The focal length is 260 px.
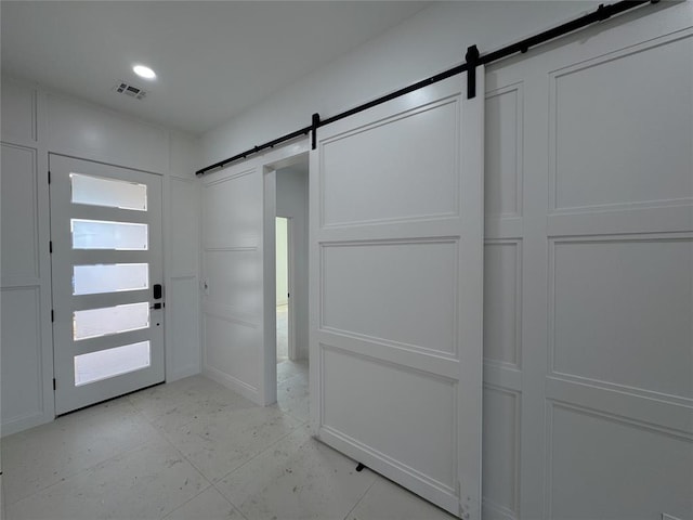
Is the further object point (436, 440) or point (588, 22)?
point (436, 440)

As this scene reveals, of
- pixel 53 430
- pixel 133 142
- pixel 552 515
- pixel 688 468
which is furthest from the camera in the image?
pixel 133 142

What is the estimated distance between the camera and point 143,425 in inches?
90.9

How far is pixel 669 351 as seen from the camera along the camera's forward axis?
1.07 metres

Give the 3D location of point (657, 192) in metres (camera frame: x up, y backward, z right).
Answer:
(0.27, -1.07, 1.26)

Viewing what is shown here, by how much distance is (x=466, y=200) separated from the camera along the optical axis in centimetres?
141

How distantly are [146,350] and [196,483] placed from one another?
1818mm

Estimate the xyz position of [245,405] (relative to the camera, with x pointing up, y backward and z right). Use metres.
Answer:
(-1.45, -2.62, -1.01)

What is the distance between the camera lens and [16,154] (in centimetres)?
218

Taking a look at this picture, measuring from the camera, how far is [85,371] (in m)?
2.56

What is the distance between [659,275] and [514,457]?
1084 mm

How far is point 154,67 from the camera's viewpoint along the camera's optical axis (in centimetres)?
207

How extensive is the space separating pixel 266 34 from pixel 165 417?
323cm

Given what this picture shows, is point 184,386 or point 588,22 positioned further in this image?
point 184,386

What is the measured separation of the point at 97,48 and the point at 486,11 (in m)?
2.55

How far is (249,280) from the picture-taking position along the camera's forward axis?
2.72 metres

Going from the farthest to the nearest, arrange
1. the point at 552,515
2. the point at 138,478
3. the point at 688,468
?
1. the point at 138,478
2. the point at 552,515
3. the point at 688,468

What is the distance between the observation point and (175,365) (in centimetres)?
312

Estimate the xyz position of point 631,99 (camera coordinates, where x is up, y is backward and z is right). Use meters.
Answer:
(0.68, -1.11, 1.20)

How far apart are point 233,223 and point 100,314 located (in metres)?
1.57

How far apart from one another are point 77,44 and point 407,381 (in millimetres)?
3215

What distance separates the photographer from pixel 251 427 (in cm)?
228

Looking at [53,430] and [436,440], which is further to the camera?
[53,430]
